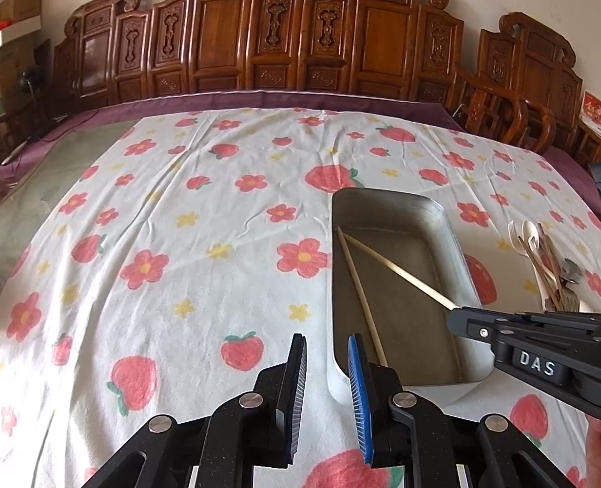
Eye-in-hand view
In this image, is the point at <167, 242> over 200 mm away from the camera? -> yes
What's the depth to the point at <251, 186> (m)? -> 0.399 m
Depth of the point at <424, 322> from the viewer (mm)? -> 253 mm
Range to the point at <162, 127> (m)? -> 0.573 m
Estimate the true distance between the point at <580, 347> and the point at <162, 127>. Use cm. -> 71.5 cm
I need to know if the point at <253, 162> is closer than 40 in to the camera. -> yes
